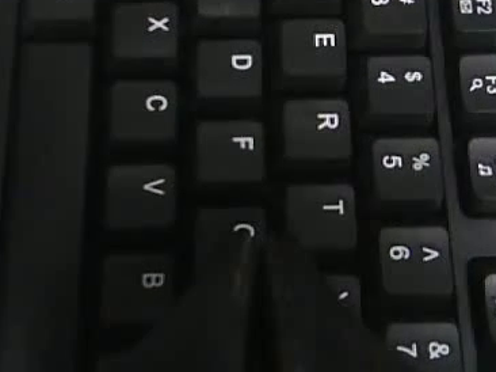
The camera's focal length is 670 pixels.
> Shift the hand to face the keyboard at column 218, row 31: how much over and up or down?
left: 0.8 centimetres; up: 4.0 centimetres
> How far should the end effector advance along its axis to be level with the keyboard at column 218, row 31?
5.2 centimetres
